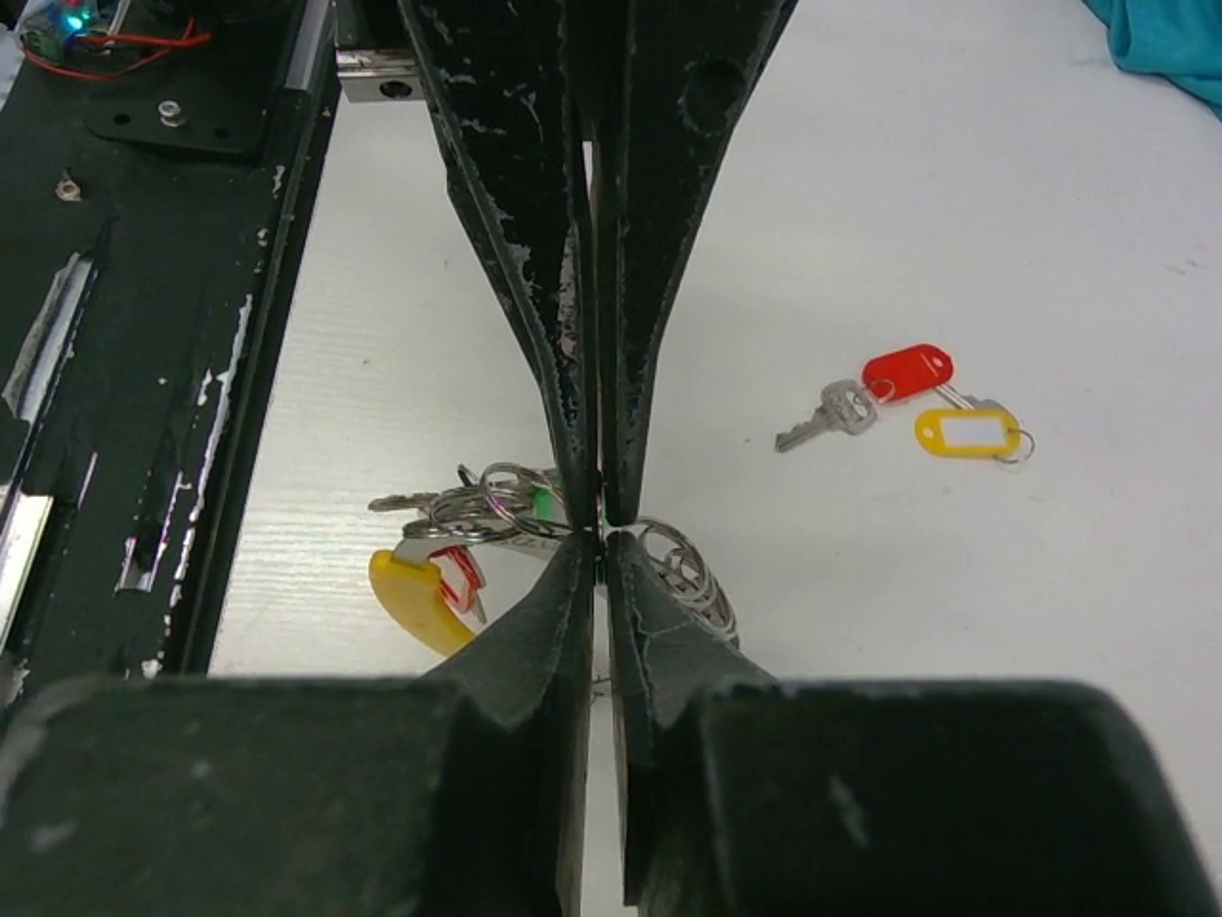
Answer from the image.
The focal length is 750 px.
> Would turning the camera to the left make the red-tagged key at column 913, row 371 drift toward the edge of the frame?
Yes.
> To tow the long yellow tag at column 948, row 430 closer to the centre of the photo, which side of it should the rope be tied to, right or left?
Left.
